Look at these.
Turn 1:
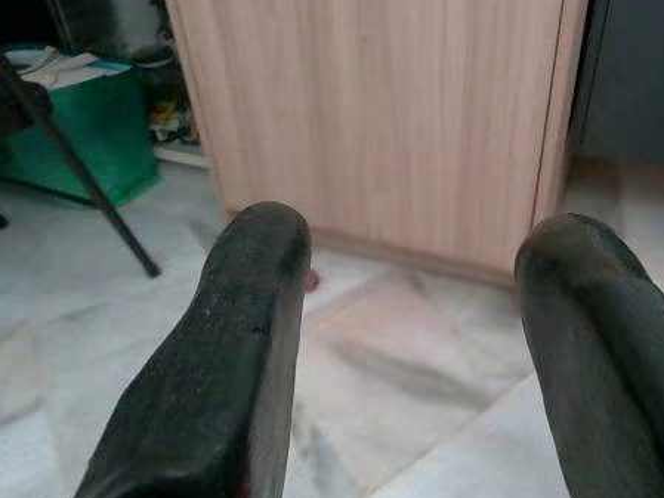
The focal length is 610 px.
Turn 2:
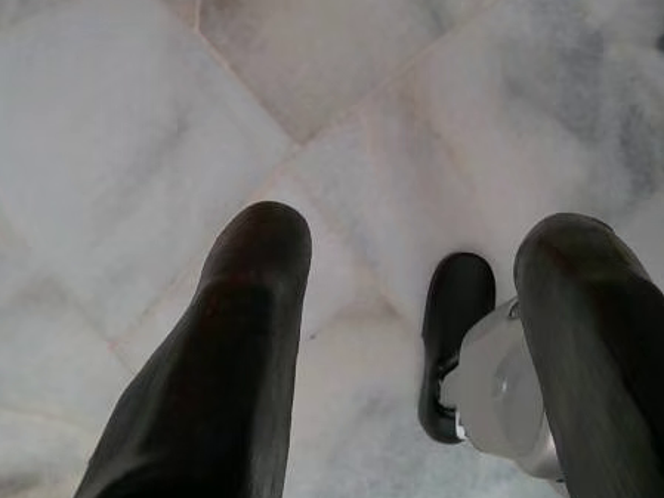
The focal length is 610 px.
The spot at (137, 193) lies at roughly 668 mm from the camera.
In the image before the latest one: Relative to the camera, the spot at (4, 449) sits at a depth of 885 mm.
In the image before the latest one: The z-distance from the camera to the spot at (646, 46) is 801 mm.
